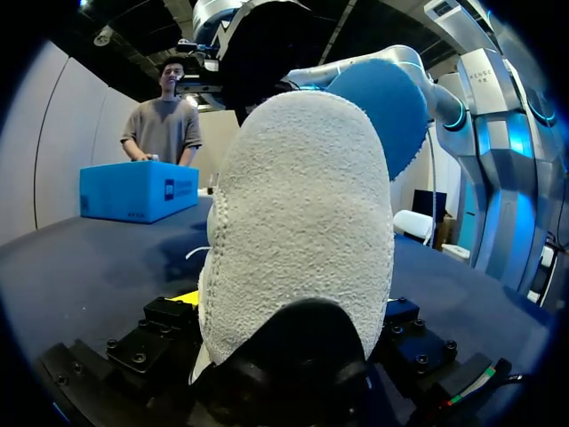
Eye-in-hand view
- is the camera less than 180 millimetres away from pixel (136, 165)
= nope
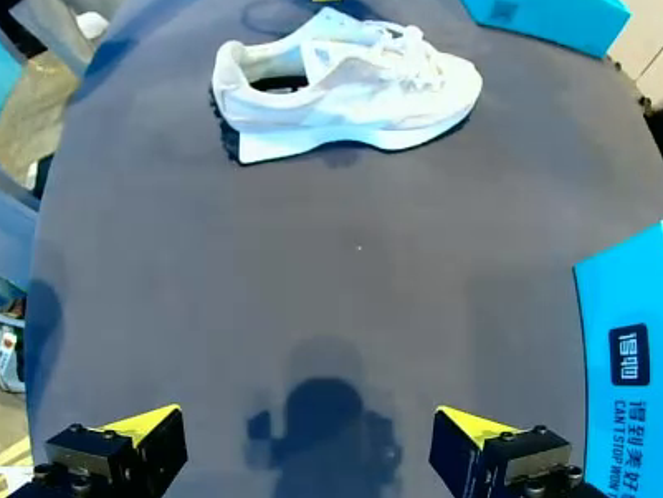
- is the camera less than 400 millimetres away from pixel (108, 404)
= yep
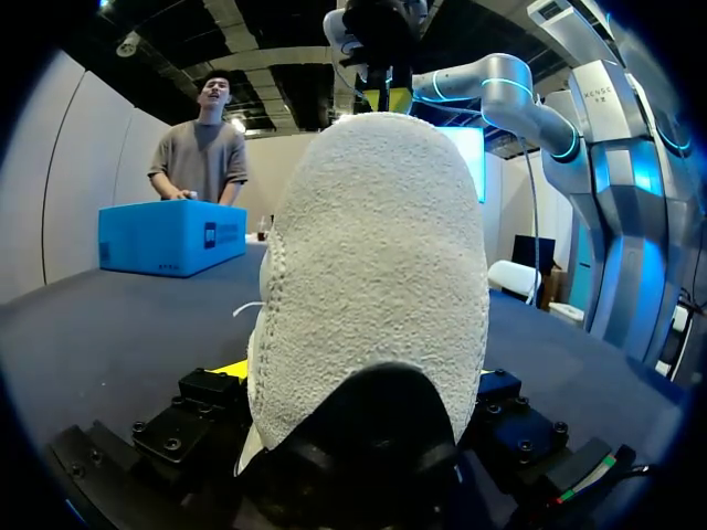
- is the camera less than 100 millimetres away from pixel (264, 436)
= yep
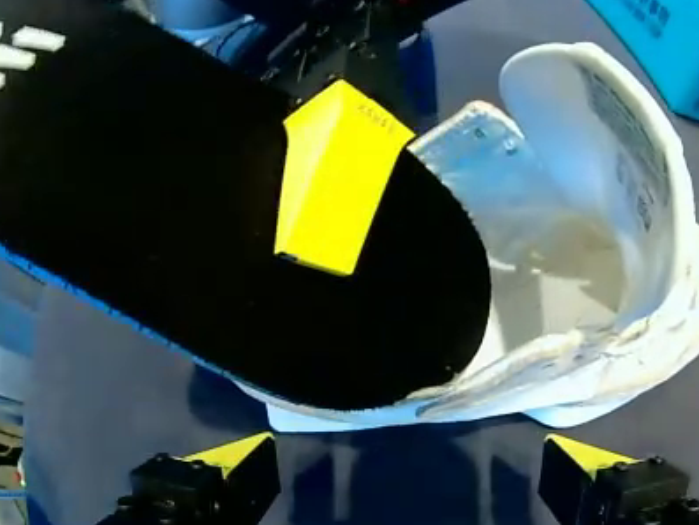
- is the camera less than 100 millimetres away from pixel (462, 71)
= nope
